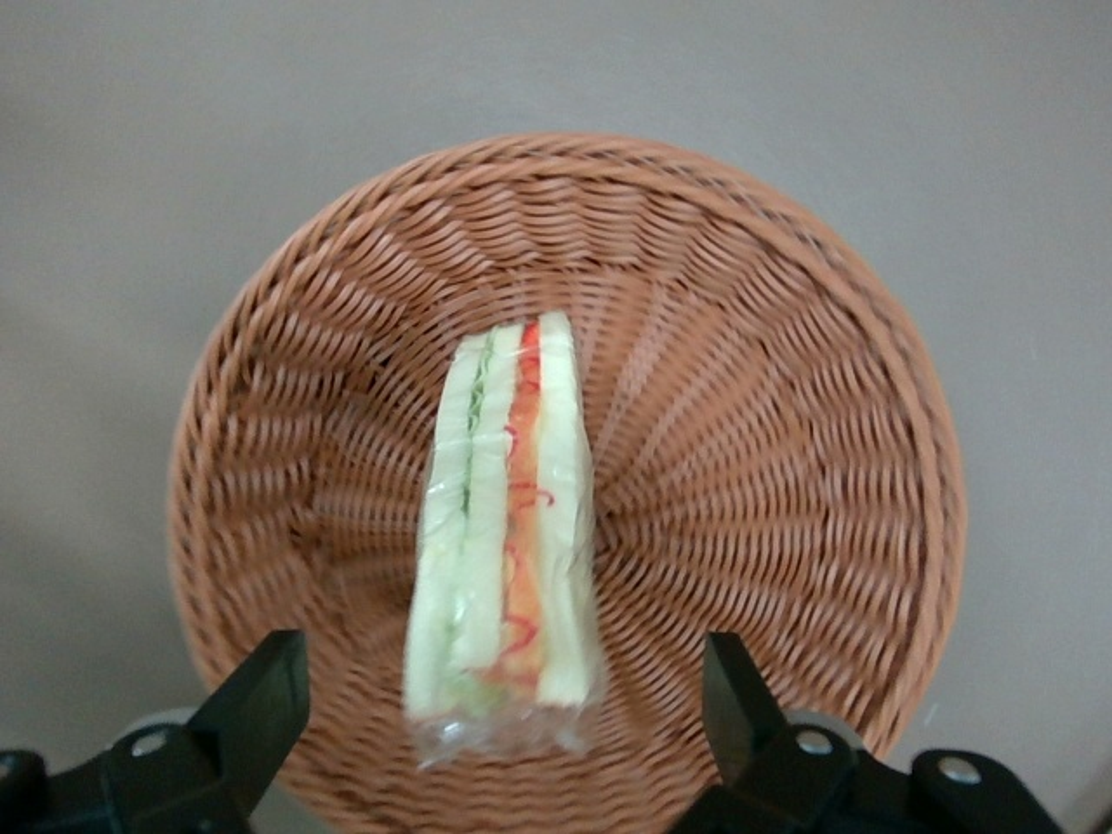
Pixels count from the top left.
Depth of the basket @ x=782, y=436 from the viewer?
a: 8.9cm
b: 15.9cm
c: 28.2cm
c
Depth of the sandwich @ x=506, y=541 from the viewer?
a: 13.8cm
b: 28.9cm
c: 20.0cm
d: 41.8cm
c
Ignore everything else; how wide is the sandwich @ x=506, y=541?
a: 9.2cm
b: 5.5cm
b
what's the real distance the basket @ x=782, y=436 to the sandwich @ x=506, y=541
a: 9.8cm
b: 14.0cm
b
